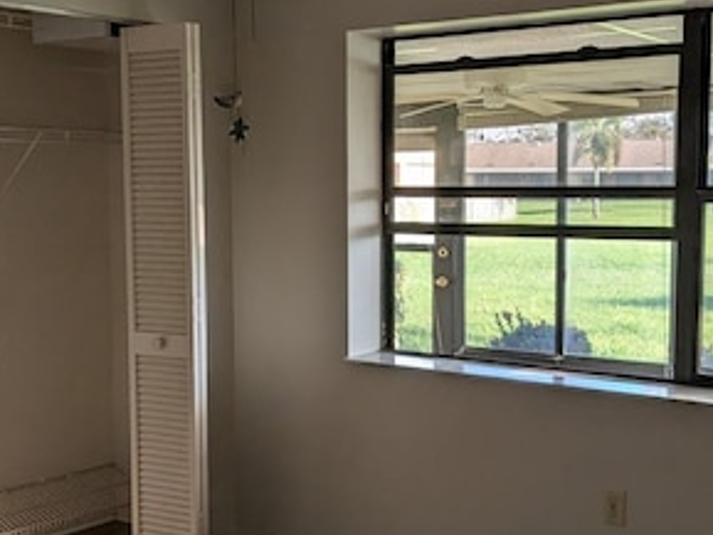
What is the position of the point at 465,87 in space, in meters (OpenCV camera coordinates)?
(0.41, -0.67, 4.35)

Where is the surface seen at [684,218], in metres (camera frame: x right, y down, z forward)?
(1.07, -0.16, 3.78)

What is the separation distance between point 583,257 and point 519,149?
47 centimetres

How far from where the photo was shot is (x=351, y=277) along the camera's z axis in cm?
443

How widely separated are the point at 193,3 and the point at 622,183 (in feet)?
5.91

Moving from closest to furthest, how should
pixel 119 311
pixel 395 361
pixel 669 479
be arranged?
pixel 669 479 → pixel 395 361 → pixel 119 311

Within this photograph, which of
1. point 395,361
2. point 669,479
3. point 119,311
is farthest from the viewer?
point 119,311

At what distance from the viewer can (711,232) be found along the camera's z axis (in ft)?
12.3

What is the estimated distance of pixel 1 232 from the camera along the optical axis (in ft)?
15.8

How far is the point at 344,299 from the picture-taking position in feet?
14.5

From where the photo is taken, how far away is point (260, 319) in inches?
184

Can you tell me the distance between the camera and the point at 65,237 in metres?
5.04

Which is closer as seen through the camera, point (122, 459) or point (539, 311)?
point (539, 311)

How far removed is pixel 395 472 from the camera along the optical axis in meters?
4.33

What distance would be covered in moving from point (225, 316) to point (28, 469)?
1109 mm

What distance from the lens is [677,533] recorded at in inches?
144

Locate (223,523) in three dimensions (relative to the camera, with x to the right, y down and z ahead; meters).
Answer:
(-0.55, 1.06, 4.77)

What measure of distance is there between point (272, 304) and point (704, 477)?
1.84m

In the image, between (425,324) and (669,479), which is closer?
(669,479)

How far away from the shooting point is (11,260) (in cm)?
484

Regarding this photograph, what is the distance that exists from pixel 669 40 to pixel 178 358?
6.68 feet

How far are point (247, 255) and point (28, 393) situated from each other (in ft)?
3.73
